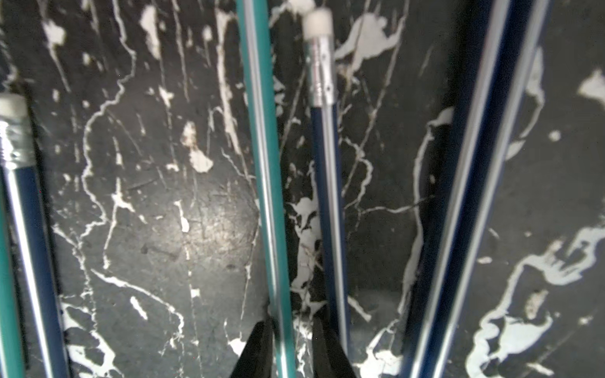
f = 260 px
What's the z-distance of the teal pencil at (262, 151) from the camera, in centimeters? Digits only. 7.2
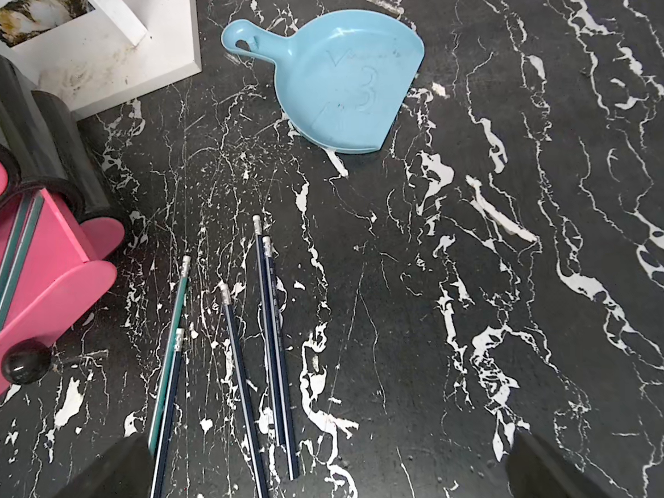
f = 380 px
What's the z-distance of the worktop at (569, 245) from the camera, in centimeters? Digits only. 29.5
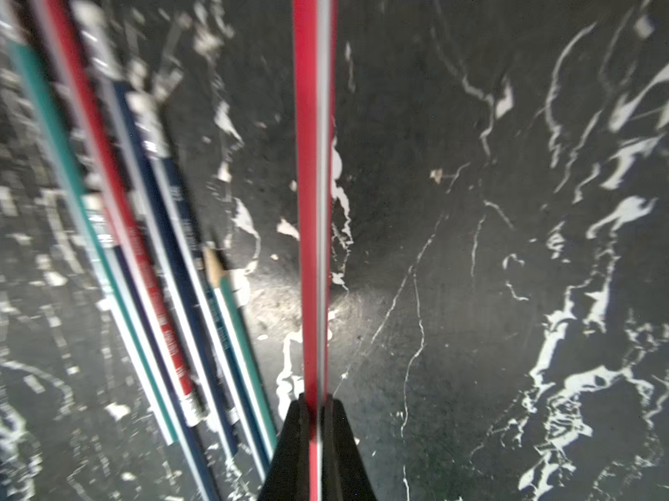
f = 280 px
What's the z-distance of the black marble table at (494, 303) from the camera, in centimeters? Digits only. 12.7
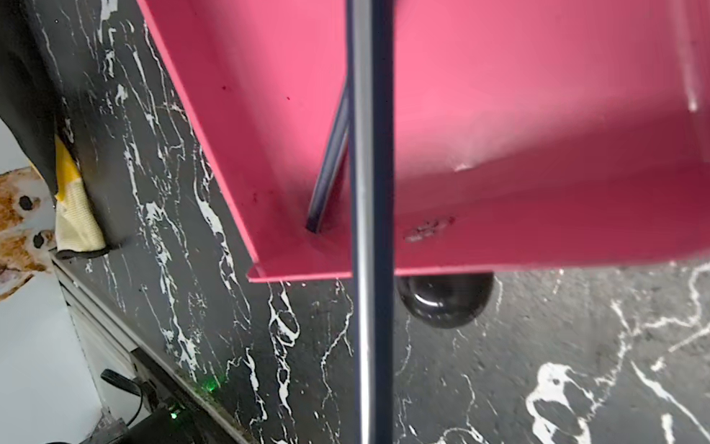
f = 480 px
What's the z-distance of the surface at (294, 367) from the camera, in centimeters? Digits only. 29.2
